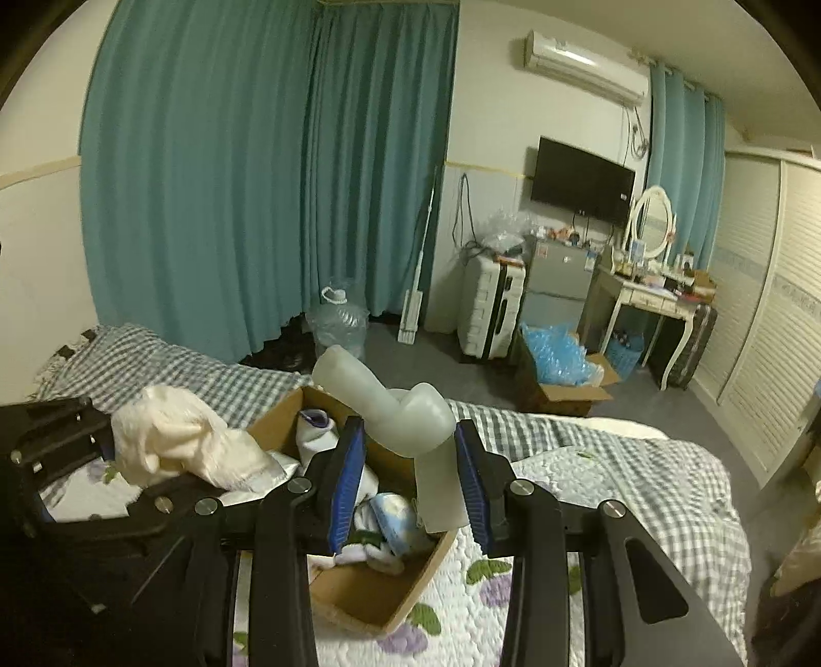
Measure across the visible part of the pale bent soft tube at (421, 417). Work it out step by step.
Real size ≈ 2.9 cm
Edge pixels: (384, 446), (445, 400)
Size in pixels = √((445 − 384)² + (446 − 400)²) = 76 px
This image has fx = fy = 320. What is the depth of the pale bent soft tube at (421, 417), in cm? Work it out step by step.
Depth = focal length × real size ÷ size in pixels = 320 × 2.9 ÷ 76 = 12.2 cm
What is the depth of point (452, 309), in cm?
214.5
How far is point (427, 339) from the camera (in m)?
2.14
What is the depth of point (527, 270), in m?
1.61
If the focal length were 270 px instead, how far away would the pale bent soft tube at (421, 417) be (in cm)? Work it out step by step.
Depth = focal length × real size ÷ size in pixels = 270 × 2.9 ÷ 76 = 10.3 cm
